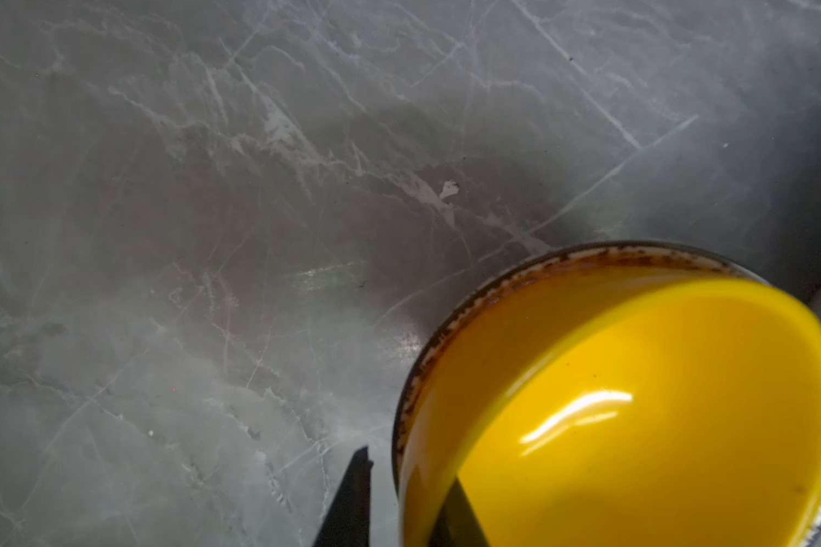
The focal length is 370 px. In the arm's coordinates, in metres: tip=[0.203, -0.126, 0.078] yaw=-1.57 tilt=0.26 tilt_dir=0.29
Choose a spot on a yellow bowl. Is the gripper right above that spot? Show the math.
Yellow bowl: at (653, 421)
Going straight down, the gripper lands at: (407, 347)
Error right in the image ≈ 0.081 m
Error up in the image ≈ -0.003 m
Image right, in the arm's axes = (cos(yaw), sin(yaw)) = (cos(-1.57), sin(-1.57)) = (0.001, -1.000)
Image up, in the arm's axes = (-sin(yaw), cos(yaw)) = (1.000, 0.001)
Move = error right × image right + error up × image up = 0.081 × (0.001, -1.000) + (-0.003) × (1.000, 0.001) = (-0.003, -0.081) m
New position = tip + move = (0.203, -0.126) + (-0.003, -0.081) = (0.200, -0.207) m
Length of the move = √((-0.003)² + (-0.081)²) = 0.081 m
Lined up (within 0.02 m)? 0.081 ≥ 0.02, so no
